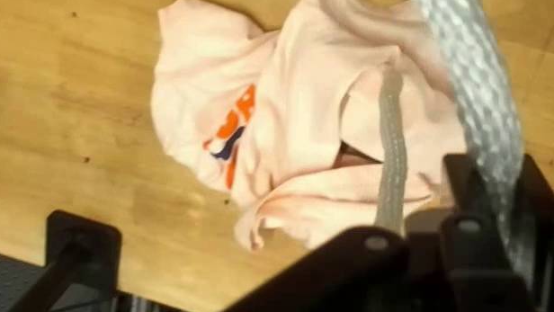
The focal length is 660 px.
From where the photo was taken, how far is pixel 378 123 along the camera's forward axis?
49.9 cm

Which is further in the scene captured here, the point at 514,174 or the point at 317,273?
the point at 514,174

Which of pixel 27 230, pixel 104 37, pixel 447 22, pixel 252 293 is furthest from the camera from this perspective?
pixel 27 230

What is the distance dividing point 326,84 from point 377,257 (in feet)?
1.262

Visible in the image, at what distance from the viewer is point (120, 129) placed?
631mm

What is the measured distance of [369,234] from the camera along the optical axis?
0.398 feet

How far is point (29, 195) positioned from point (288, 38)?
0.351 meters

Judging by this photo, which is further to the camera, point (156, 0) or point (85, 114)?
point (85, 114)

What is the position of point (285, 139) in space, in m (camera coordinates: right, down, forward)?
(0.008, -0.013, 0.541)

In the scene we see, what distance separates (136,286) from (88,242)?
0.070 m

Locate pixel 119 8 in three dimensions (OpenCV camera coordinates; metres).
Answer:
(-0.131, -0.124, 0.570)

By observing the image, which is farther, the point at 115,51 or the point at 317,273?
the point at 115,51

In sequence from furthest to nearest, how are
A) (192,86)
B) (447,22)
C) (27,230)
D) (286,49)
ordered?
(27,230) → (192,86) → (286,49) → (447,22)

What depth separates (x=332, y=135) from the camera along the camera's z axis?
514mm

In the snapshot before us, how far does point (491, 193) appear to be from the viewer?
15.0cm

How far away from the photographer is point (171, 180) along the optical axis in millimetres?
644

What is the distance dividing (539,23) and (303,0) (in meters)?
0.180

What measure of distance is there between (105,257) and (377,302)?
61.8 centimetres

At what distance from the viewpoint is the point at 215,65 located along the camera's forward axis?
1.740 ft

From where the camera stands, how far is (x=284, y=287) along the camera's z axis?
110 mm

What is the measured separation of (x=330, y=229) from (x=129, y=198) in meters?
0.223

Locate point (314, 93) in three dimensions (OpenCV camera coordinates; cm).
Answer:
(2.8, -4.8, 49.8)

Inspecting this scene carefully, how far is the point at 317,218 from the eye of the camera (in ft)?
1.777
